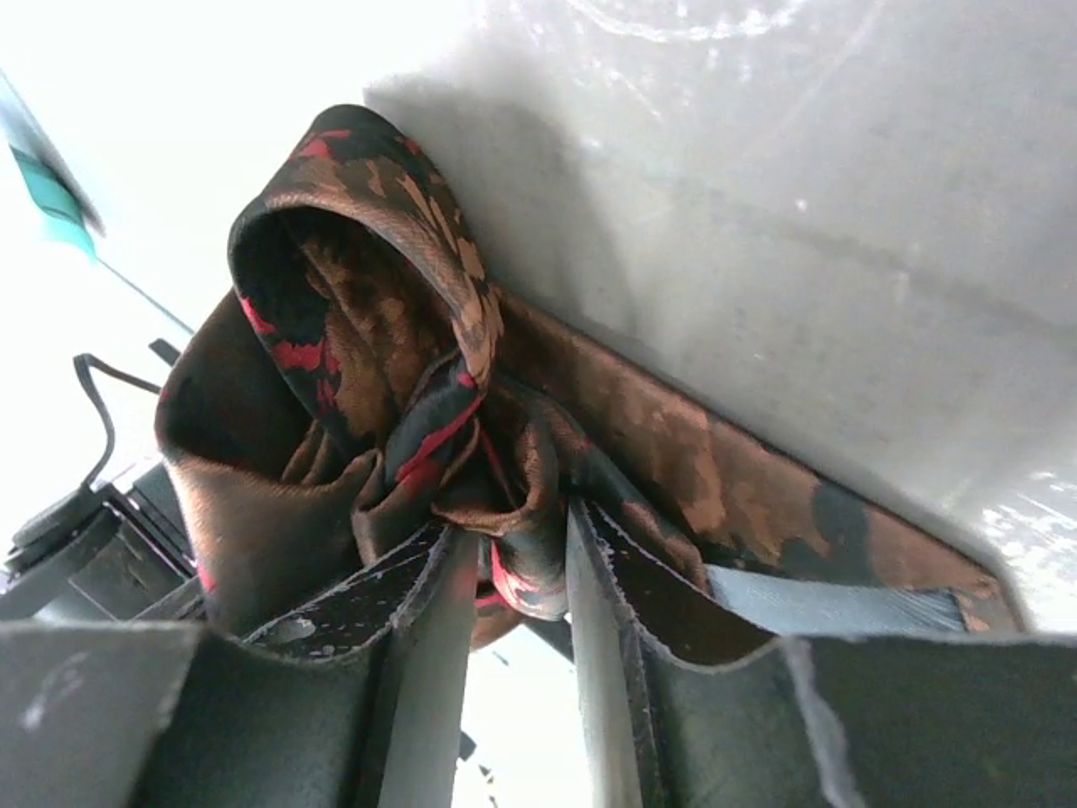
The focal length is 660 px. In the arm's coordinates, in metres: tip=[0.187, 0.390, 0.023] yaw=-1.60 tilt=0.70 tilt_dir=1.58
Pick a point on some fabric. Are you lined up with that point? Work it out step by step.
Fabric: pixel (367, 394)
Spot straight below the gripper: (556, 463)
Offset right in the picture ≈ -0.018 m
Offset up in the picture ≈ 0.041 m
Picture right, in the arm's axes = (cos(yaw), sin(yaw)) = (cos(-1.60), sin(-1.60)) = (-0.029, -1.000)
Picture up, in the arm's axes = (-sin(yaw), cos(yaw)) = (1.000, -0.029)
Move = offset right × picture right + offset up × picture up = -0.018 × (-0.029, -1.000) + 0.041 × (1.000, -0.029) = (0.042, 0.017) m
New position = tip + move = (0.187, 0.390) + (0.042, 0.017) = (0.229, 0.407) m
Length of the move = √(0.042² + 0.017²) = 0.045 m
Lined up (within 0.02 m)? 0.045 ≥ 0.02, so no
